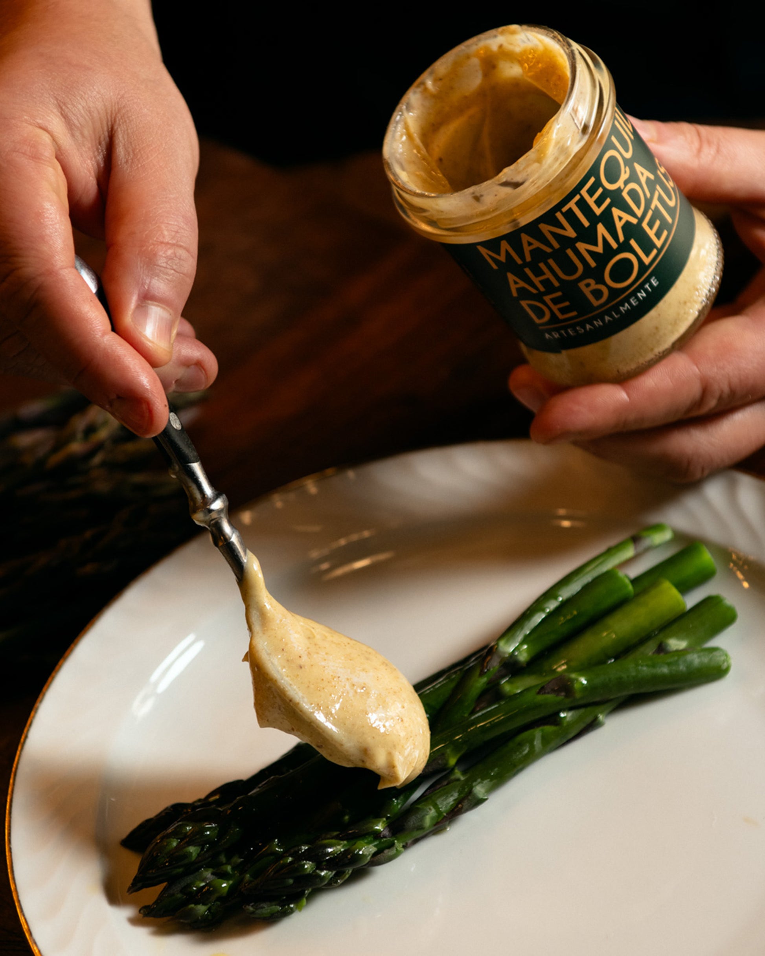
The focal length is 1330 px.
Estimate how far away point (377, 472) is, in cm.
38.9
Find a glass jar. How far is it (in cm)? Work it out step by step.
Location: (553, 204)
Edge pixels: (441, 57), (664, 353)
Span in the image = sqrt((664 - 441)^2 + (353 - 57)^2) = 371 px
Actual span: about 8.6 cm
Distance = focal length * actual span / span in the image = 1330 * 8.6 / 371 = 30.8 cm
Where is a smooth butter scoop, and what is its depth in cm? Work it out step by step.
Location: (332, 689)
Edge pixels: (240, 586), (420, 771)
Span in the image = sqrt((420 - 240)^2 + (771 - 586)^2) = 258 px
Actual span: about 5.8 cm
Distance = focal length * actual span / span in the image = 1330 * 5.8 / 258 = 29.9 cm
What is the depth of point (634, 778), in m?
0.305
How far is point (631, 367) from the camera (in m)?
0.326
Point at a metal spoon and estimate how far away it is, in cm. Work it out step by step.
Location: (189, 468)
Edge pixels: (78, 256), (241, 577)
Span in the image = sqrt((241 - 78)^2 + (577 - 256)^2) = 360 px
Actual span: about 7.9 cm
Distance = focal length * actual span / span in the image = 1330 * 7.9 / 360 = 29.2 cm
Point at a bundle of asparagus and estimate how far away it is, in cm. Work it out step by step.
Location: (468, 745)
Edge pixels: (142, 912), (711, 573)
Span in the image = sqrt((711 - 142)^2 + (912 - 573)^2) = 662 px
Actual span: about 15.5 cm
Distance = focal length * actual span / span in the image = 1330 * 15.5 / 662 = 31.1 cm
